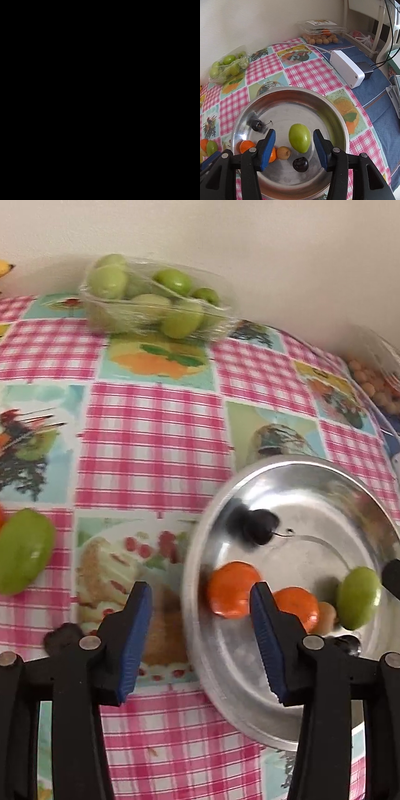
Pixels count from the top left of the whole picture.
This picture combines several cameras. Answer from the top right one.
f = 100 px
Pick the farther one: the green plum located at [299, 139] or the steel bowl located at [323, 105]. The steel bowl
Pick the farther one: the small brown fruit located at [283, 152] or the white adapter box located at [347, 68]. The white adapter box
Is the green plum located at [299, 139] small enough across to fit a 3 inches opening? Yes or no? Yes
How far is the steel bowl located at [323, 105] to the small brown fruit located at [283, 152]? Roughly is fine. Approximately 5 inches
